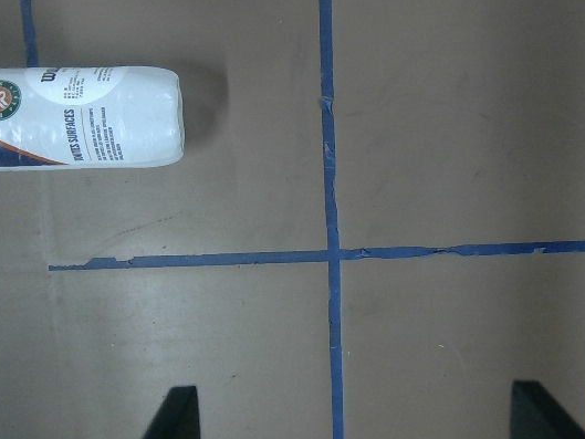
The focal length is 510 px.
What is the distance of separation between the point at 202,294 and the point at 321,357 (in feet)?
0.39

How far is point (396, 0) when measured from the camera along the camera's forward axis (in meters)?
0.41

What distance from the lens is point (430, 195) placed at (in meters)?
0.43

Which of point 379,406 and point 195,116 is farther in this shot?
point 379,406

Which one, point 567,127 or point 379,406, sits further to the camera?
point 379,406

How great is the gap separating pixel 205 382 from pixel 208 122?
234 millimetres

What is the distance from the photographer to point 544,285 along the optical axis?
0.44m

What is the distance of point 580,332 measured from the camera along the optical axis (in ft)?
1.47

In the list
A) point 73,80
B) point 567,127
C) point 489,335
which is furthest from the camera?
point 489,335

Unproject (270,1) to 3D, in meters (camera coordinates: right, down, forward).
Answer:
(-0.018, -0.176, 0.411)

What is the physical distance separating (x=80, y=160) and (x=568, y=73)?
39.2cm

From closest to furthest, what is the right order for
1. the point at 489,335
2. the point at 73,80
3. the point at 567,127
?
the point at 73,80, the point at 567,127, the point at 489,335

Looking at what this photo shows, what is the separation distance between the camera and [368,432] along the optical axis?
47.5cm

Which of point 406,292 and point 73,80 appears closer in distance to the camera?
point 73,80

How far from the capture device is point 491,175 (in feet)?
1.40

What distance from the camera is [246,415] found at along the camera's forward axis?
18.80 inches

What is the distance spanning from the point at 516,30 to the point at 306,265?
0.861 ft

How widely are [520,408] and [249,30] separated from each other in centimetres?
36.0

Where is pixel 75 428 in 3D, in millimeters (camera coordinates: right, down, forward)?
(-201, 194, 488)

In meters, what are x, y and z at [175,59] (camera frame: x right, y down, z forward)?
(-0.097, -0.132, 0.424)

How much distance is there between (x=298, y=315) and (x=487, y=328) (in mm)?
169

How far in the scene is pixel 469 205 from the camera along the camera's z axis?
432 millimetres

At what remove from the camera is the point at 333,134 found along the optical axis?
1.402 ft
